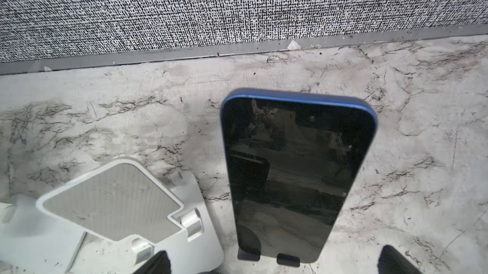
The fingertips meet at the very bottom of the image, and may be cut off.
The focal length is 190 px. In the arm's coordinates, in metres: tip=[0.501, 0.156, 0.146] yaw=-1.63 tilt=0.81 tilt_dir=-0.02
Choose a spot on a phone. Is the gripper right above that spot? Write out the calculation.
Phone: at (297, 138)
Spot straight below the gripper: (263, 248)
Error right in the image: about 0.018 m
Error up in the image: about 0.052 m
Image right, in the arm's axes = (cos(yaw), sin(yaw)) = (cos(-1.63), sin(-1.63)) = (-0.059, -0.998)
Image up, in the arm's axes = (-sin(yaw), cos(yaw)) = (0.998, -0.059)
Move = error right * image right + error up * image up = 0.018 * (-0.059, -0.998) + 0.052 * (0.998, -0.059) = (0.051, -0.021) m
Goal = tip + move = (0.501, 0.156) + (0.051, -0.021) = (0.552, 0.135) m
Length of the move = sqrt(0.051^2 + (-0.021)^2) = 0.055 m
Lined up (within 0.02 m)? 0.055 >= 0.02, so no
